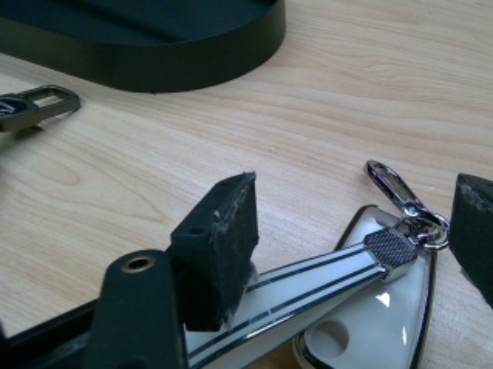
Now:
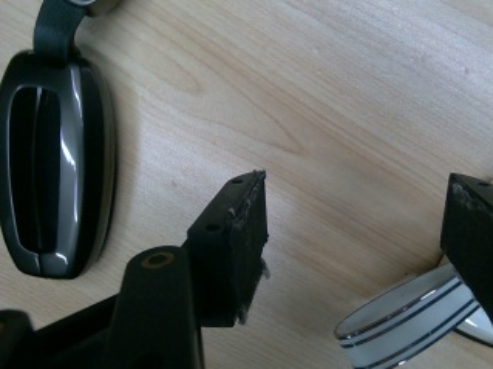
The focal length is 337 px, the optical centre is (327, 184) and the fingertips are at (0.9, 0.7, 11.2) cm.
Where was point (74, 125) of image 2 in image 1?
out of view
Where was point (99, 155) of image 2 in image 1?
out of view
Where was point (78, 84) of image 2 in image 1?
out of view
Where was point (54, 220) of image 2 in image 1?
out of view
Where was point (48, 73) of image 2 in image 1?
out of view
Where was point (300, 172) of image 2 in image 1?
[158, 236]
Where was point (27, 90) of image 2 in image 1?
out of view
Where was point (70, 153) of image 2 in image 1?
out of view
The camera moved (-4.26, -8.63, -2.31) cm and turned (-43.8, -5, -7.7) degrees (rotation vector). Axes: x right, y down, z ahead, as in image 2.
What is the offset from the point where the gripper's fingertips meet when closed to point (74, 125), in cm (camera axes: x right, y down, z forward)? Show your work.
Match in image 1: out of view, so can't triangulate
Depth by eye ≈ 12.3 cm
Right of the camera = (x - centre x) × depth / focal length = (74 - 327) × 12.3 / 337 = -9.2 cm
Down from the camera = (y - centre y) × depth / focal length = (125 - 184) × 12.3 / 337 = -2.2 cm
From the fingertips = (right, down, depth) - fingertips = (-9.2, -2.2, 12.3) - (0.9, 0.7, 11.2) = (-10.1, -2.9, 1.1) cm
Between the fingers? no
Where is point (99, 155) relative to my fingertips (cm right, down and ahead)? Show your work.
Match in image 1: out of view, so can't triangulate
Depth by eye ≈ 13.0 cm
Right of the camera = (x - centre x) × depth / focal length = (99 - 327) × 13.0 / 337 = -8.8 cm
Down from the camera = (y - centre y) × depth / focal length = (155 - 184) × 13.0 / 337 = -1.1 cm
From the fingertips = (right, down, depth) - fingertips = (-8.8, -1.1, 13.0) - (0.9, 0.7, 11.2) = (-9.7, -1.8, 1.8) cm
Between the fingers? no
